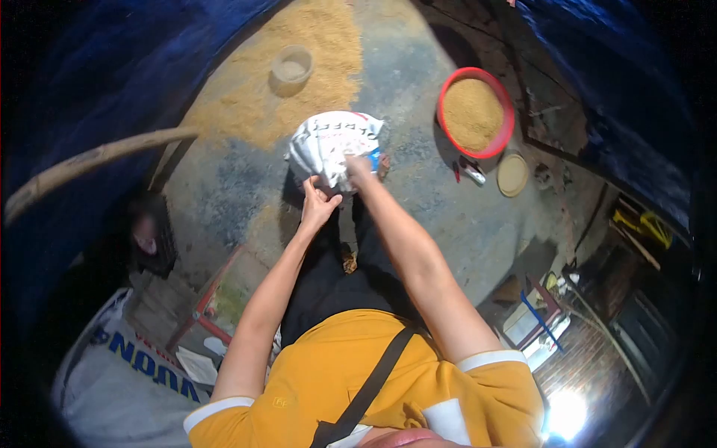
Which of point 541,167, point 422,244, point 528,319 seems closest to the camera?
point 422,244

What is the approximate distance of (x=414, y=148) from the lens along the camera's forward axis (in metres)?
1.098

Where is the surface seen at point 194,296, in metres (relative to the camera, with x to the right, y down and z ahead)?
(-1.164, 0.524, 1.284)

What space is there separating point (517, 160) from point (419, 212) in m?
0.760

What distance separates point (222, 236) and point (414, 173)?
3.716ft

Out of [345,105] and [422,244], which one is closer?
[422,244]

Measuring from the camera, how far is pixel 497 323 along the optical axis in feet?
5.901

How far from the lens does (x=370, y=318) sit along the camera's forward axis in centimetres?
35.2

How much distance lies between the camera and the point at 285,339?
1.316 feet

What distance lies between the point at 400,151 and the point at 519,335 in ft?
6.803

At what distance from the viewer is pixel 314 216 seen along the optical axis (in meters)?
0.444

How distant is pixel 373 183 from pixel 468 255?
1.244m

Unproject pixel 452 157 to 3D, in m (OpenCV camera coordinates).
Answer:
(0.517, -0.352, 1.130)

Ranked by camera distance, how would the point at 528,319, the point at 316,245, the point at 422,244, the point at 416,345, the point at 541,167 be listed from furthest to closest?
1. the point at 528,319
2. the point at 541,167
3. the point at 316,245
4. the point at 422,244
5. the point at 416,345

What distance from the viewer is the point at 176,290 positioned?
4.045 ft

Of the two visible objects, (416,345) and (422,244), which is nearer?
(416,345)

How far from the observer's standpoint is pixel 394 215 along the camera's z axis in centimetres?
36.8

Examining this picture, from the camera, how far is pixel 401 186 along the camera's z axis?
1.154m

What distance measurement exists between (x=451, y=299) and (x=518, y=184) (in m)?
1.376

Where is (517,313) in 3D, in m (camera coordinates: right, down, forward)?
(1.616, 0.902, 1.745)

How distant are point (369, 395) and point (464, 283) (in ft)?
4.882

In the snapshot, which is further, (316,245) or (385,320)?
(316,245)

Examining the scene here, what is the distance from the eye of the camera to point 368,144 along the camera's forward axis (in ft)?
1.994
